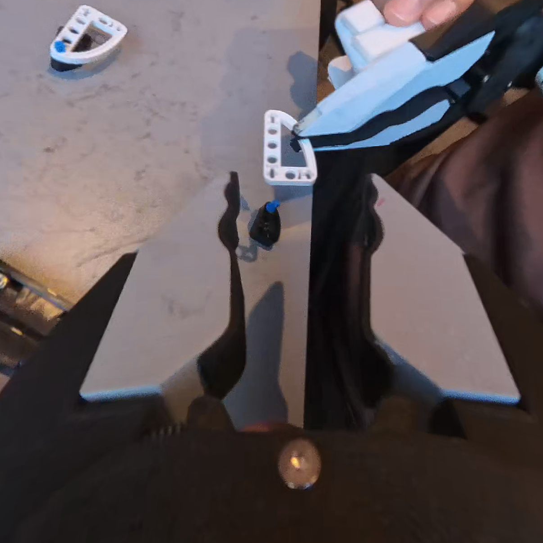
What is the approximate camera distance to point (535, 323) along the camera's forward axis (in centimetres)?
7.3

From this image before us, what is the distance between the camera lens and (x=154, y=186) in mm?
190

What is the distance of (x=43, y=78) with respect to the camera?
0.175 metres

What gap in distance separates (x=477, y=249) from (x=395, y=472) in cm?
23.4

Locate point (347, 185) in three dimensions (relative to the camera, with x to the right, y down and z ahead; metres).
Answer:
(0.084, -0.096, 0.376)

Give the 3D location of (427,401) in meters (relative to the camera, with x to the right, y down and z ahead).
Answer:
(0.028, 0.022, 0.066)

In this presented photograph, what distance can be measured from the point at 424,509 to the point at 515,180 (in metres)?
0.260

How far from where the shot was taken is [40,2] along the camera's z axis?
182 mm

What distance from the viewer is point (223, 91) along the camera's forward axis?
22.4 cm

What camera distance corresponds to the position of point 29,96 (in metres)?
0.171

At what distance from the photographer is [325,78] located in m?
1.265

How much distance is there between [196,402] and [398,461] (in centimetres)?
3.2

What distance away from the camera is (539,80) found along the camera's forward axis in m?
0.188

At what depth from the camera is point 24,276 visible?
0.151 metres

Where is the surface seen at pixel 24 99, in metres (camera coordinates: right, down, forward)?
(-0.115, -0.083, 0.170)
